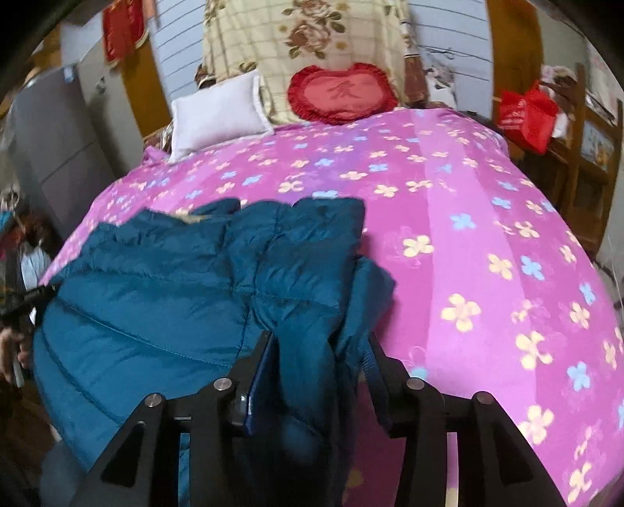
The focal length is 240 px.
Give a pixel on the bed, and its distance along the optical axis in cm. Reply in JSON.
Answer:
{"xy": [467, 219], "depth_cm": 27.3}

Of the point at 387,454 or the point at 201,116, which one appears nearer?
the point at 387,454

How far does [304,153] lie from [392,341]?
476 millimetres

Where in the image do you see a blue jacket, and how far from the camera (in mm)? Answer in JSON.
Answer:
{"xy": [163, 296], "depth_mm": 162}

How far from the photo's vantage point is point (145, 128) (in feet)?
3.50

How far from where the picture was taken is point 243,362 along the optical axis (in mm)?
89

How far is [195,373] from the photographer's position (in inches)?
5.21

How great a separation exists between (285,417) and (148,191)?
75.3cm

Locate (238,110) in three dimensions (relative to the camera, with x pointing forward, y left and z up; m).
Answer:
(0.721, 0.288, 0.627)

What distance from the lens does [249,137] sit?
737mm

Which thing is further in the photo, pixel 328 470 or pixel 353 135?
pixel 353 135

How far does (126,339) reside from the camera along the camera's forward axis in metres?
0.15

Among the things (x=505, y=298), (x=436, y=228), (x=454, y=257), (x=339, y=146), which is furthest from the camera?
(x=339, y=146)

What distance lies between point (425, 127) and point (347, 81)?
0.45 meters

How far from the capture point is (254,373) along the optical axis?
3.23 inches

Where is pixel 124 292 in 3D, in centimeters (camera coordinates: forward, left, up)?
(16.4, 16.8, -1.4)

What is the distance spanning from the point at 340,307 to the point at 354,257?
0.04 meters

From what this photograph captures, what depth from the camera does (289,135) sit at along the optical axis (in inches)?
25.81

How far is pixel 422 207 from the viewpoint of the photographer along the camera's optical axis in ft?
0.99
